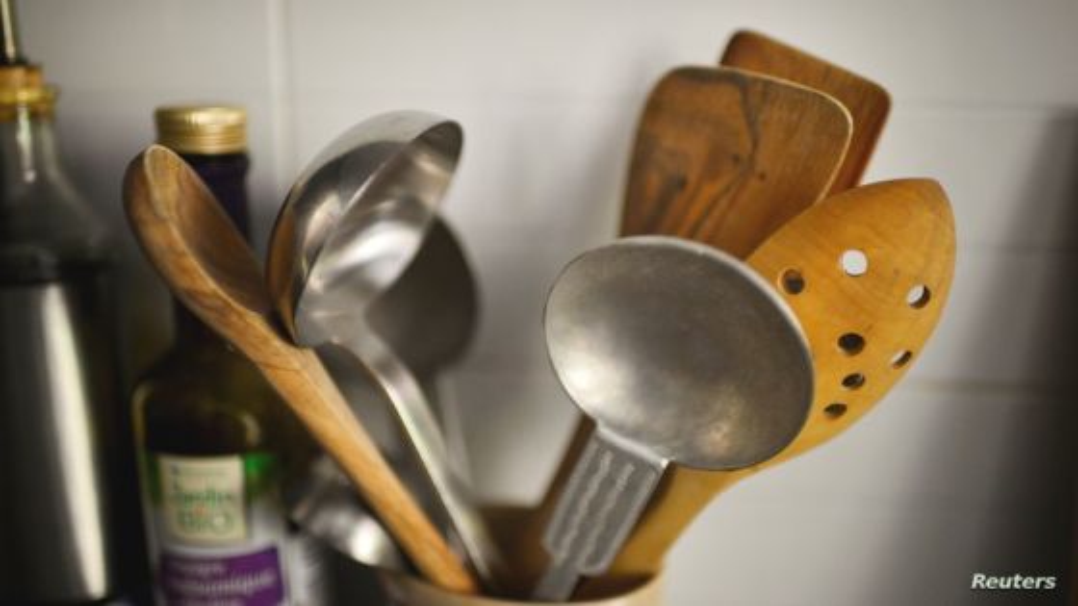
- The gold bottle cap at x=203, y=129 — how long is it? Report lengths in mm.
- Maybe 30 millimetres.
- Give me the range from the camera to the wooden spoon handle at x=251, y=328. Report lengths in mm.
- That's 480 millimetres.
- Quick check: width of the bottle neck at x=233, y=206? Report lengths in mm.
- 35 millimetres or so.
- how wide would u say the wooden spatula at x=718, y=183 is
Report lengths in mm.
- Looks like 58 millimetres.
